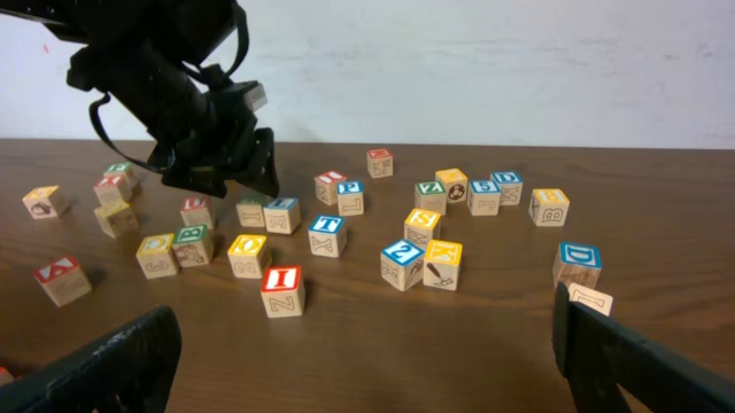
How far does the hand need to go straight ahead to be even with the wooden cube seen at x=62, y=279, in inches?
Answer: 7.8 inches
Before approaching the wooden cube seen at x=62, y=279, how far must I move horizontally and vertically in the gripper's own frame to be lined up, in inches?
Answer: left: 10.7 inches and down: 5.0 inches
